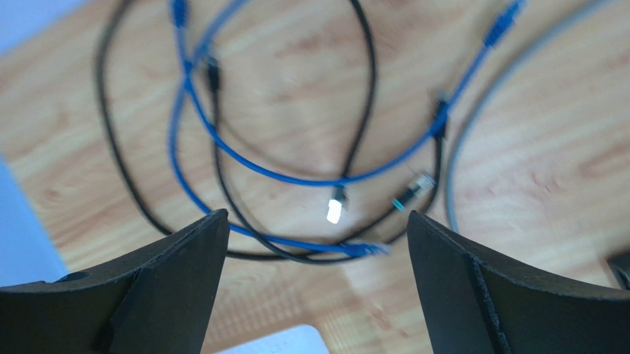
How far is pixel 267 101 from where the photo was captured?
0.31m

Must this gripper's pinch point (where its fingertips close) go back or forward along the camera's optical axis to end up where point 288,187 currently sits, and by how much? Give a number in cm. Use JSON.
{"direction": "forward", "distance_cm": 17.4}

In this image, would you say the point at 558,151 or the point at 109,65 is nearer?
the point at 558,151

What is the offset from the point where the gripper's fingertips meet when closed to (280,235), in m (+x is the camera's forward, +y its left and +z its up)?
(0.186, 0.040, -0.039)

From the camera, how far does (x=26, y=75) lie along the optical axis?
1.099 ft

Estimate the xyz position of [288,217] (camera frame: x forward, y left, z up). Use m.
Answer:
(0.330, 0.032, -0.038)

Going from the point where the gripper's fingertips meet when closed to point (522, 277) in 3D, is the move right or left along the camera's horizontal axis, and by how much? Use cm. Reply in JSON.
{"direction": "right", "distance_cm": 5.0}

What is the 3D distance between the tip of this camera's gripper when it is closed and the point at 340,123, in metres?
0.17

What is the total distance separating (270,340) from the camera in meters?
0.36

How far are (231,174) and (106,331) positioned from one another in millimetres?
271

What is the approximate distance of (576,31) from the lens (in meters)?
0.27

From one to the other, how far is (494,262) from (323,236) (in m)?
0.25

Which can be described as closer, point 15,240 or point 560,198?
point 560,198

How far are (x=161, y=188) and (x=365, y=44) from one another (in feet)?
0.84

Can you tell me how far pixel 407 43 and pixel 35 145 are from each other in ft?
1.34

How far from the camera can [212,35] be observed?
0.30 m

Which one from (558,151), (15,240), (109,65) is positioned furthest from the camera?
(15,240)

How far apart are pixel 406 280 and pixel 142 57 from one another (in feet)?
1.15

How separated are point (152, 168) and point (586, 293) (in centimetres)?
36.1

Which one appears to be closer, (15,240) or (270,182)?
(270,182)

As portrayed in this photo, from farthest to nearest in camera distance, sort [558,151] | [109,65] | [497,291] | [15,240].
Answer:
[15,240], [109,65], [558,151], [497,291]

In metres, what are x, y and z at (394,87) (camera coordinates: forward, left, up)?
(0.293, -0.069, 0.085)

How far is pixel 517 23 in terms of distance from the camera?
0.885 ft

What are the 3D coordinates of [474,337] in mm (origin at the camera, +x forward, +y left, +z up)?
(85, -42, -42)

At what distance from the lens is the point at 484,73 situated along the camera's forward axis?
28.1 cm

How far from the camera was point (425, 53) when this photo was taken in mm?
284

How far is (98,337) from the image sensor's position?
0.06 meters
